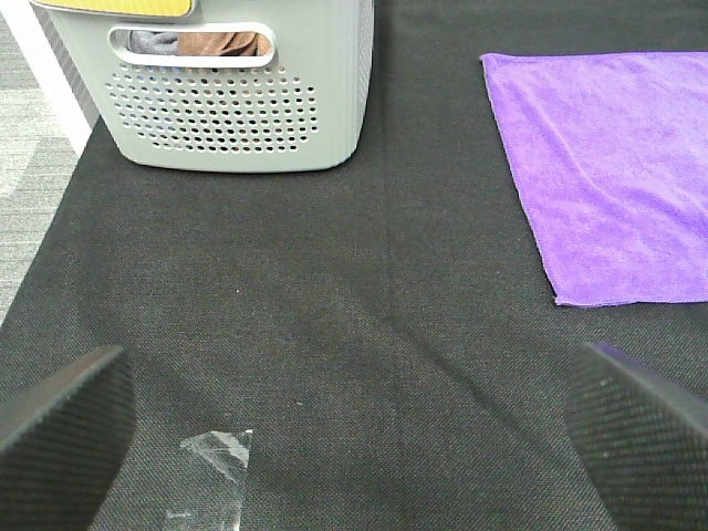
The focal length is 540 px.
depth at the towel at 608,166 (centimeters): 51
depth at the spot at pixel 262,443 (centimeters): 35
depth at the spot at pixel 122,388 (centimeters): 11
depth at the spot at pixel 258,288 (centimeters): 43
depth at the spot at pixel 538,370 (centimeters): 38
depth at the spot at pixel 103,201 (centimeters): 49
